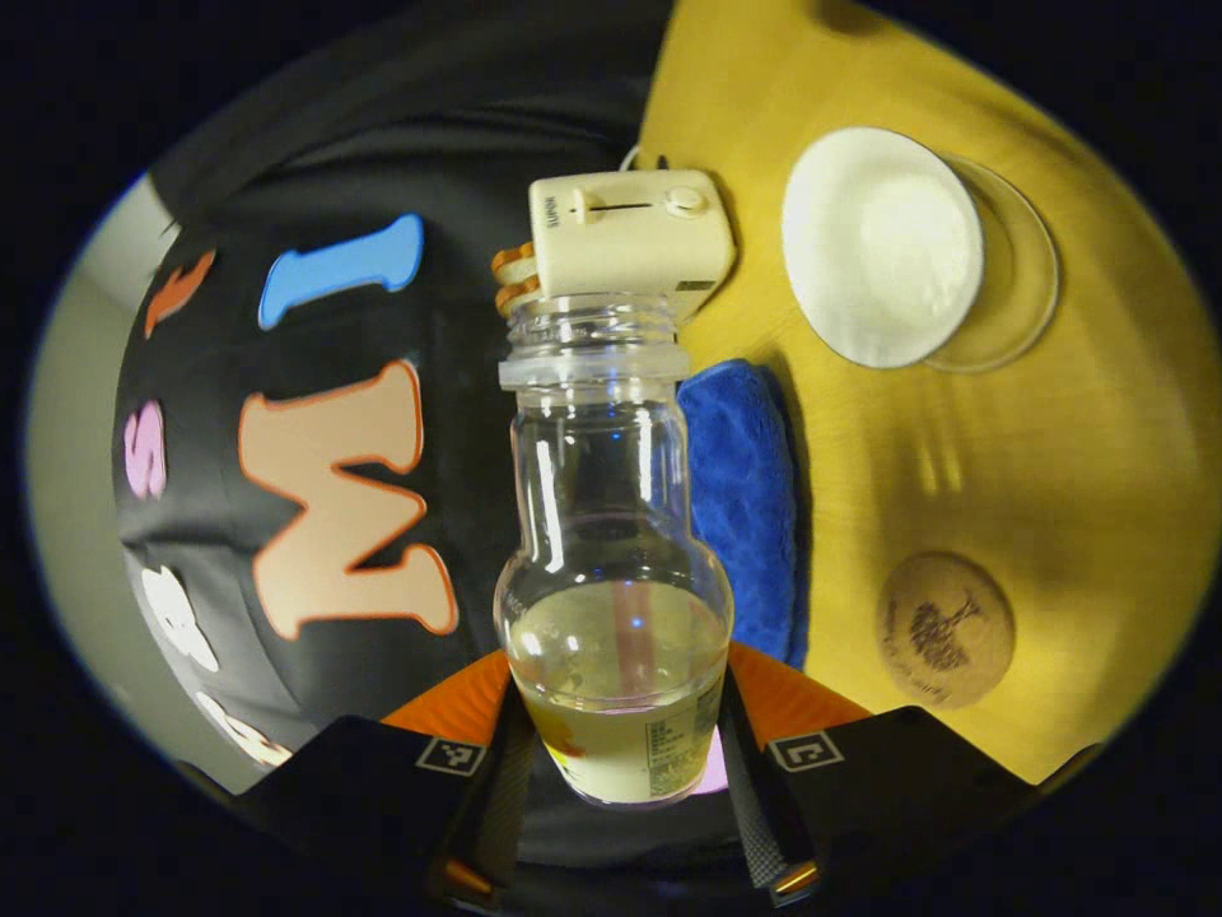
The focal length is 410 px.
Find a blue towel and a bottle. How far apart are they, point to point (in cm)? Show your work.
Blue towel: pixel (742, 469), depth ≈ 24.5 cm
Bottle: pixel (611, 587), depth ≈ 8.6 cm
Difference in the image plane ≈ 8.0 cm
Depth difference = 24.5 - 8.6 = 15.9 cm
Straight-line distance = √(difference in the image plane² + depth difference²) = √(8.0² + 15.9²) = 17.8 cm
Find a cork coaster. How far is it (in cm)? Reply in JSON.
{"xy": [946, 632], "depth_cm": 11.4}
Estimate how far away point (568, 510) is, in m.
0.087
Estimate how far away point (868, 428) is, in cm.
16.9
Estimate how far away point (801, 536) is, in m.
0.236
